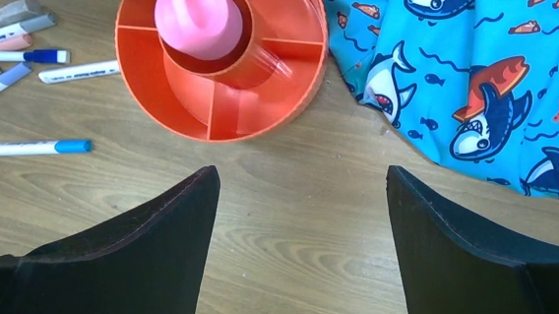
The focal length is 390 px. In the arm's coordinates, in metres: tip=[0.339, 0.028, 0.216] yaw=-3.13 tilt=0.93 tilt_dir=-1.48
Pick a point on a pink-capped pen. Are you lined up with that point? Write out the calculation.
Pink-capped pen: pixel (20, 42)
Going straight down, the gripper lands at: (334, 157)
Offset right in the picture ≈ -0.306 m
Offset up in the picture ≈ 0.115 m
Picture right, in the arm's axes = (cos(yaw), sin(yaw)) = (cos(-3.13), sin(-3.13)) = (-1.000, -0.012)
Picture up, in the arm's axes = (-sin(yaw), cos(yaw)) = (0.012, -1.000)
Move = offset right · picture right + offset up · picture up = -0.306 · (-1.000, -0.012) + 0.115 · (0.012, -1.000) = (0.307, -0.111) m
New position = tip + move = (0.339, 0.028) + (0.307, -0.111) = (0.646, -0.083) m
Length of the move = √(0.307² + (-0.111)²) = 0.326 m
Lined up (within 0.02 m)? 0.326 ≥ 0.02, so no
